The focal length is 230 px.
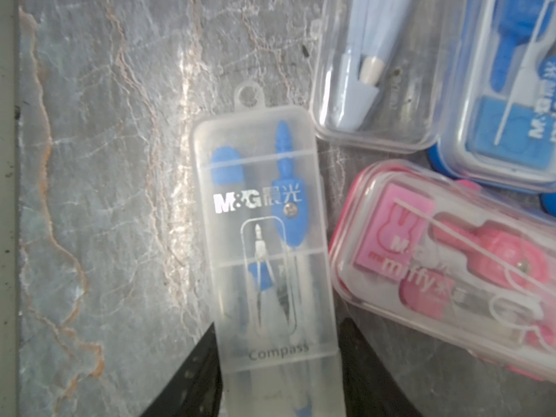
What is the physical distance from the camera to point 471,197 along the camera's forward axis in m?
0.079

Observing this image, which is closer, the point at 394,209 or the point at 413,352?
the point at 394,209

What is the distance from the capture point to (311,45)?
8.7 centimetres

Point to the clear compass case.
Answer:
[266, 235]

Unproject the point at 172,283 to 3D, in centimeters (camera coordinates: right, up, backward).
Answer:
(-4.3, -2.8, -9.6)

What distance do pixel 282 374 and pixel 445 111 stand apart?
0.323 ft

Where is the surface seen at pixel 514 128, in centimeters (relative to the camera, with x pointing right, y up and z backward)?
(7.9, 2.5, -7.7)

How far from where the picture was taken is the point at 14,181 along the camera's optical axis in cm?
9.2

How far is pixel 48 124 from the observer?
90mm

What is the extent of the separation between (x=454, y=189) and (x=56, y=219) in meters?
0.148

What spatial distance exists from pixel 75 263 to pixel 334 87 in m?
0.118

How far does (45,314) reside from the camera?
0.096 m

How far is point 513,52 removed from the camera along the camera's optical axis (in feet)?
0.246

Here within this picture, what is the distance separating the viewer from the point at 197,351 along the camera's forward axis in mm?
78

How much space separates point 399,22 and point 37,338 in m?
0.177

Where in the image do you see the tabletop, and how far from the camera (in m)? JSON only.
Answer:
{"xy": [103, 181], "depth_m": 0.092}

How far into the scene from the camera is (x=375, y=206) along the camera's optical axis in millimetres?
77
